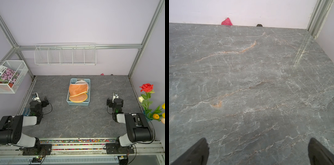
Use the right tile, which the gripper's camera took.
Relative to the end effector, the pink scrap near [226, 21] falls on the left.
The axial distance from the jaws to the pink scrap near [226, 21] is 35.4cm.
